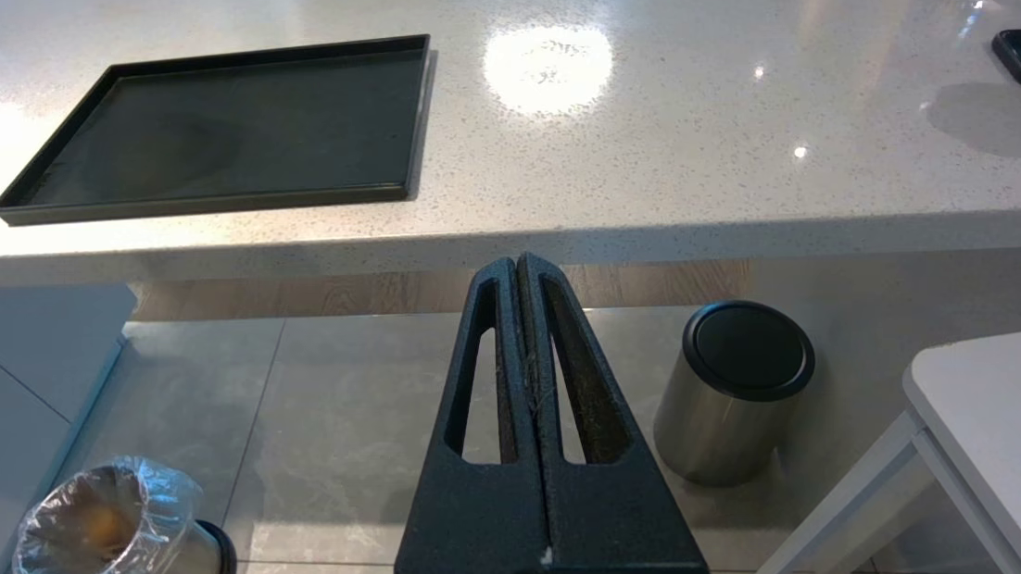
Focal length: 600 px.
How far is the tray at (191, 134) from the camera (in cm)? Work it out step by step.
Real size ≈ 36.1 cm
Edge pixels: (41, 146), (421, 116)
Size in the image = √((421 - 41)² + (146 - 116)²) = 381 px
Depth = focal length · real size / size in the image = 600 · 36.1 / 381 = 56.9 cm
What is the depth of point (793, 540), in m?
0.710
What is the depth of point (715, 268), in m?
1.442
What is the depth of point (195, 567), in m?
1.007
